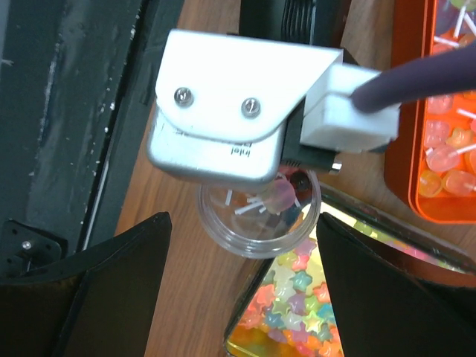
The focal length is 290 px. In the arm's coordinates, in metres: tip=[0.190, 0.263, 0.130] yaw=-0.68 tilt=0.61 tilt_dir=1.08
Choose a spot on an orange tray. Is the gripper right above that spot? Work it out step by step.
Orange tray: at (415, 16)
Spot straight below the gripper: (260, 166)
Gap right in the image ≈ 0.102 m
Gap up in the image ≈ 0.111 m
Image right, in the arm's axes = (cos(yaw), sin(yaw)) = (cos(-0.68), sin(-0.68)) = (0.778, -0.629)
Image up, in the arm's axes = (-sin(yaw), cos(yaw)) = (0.629, 0.778)
Move = gap right * image right + gap up * image up = 0.102 * (0.778, -0.629) + 0.111 * (0.629, 0.778) = (0.149, 0.022) m
Goal = tip + move = (0.190, 0.263) + (0.149, 0.022) = (0.339, 0.285) m
Distance to move = sqrt(0.149^2 + 0.022^2) = 0.151 m
Lined up (within 0.02 m)? 0.151 >= 0.02, so no
